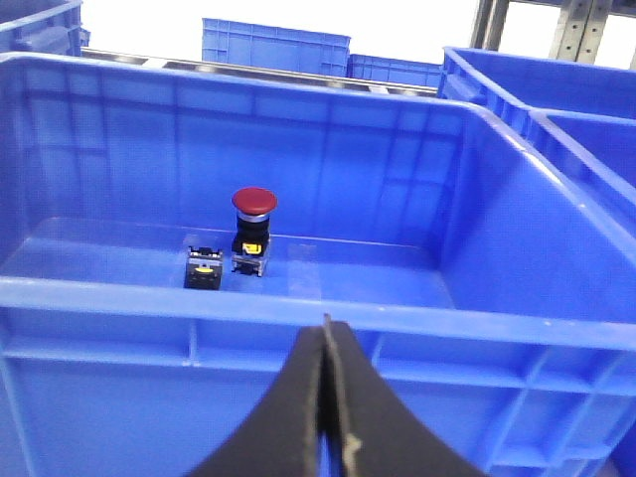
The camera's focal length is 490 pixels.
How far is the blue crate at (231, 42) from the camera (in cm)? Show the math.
Actual size ≈ 35.1 cm
Edges: (202, 38), (347, 56)
Size in the image = sqrt((347 - 202)^2 + (56 - 38)^2) = 146 px
Depth = focal length * actual size / size in the image = 490 * 35.1 / 146 = 117.8 cm
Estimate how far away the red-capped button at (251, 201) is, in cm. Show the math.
Actual size ≈ 3.6 cm
Edges: (233, 201), (276, 201)
Size in the image = 276 - 233 = 43 px
Depth = focal length * actual size / size in the image = 490 * 3.6 / 43 = 41.0 cm
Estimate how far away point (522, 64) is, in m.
0.701
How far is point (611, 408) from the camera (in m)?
0.205
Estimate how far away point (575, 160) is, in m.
0.356
